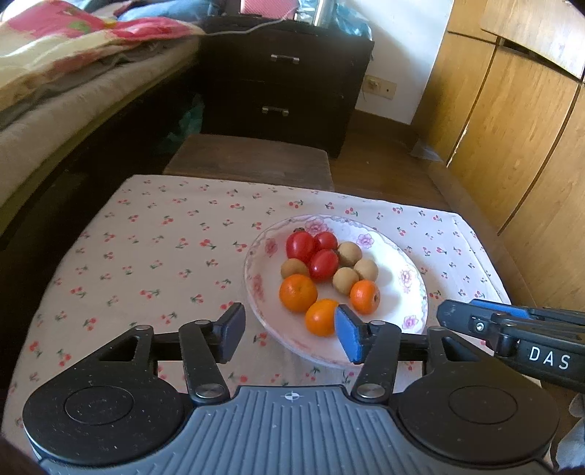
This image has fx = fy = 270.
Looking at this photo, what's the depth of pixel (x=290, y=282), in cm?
23.7
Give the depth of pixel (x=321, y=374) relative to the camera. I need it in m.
0.213
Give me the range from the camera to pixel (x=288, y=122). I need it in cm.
89.8
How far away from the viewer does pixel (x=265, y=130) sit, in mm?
919
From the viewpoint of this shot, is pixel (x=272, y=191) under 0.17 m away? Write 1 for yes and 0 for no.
0
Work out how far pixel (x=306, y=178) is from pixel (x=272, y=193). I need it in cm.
8.2
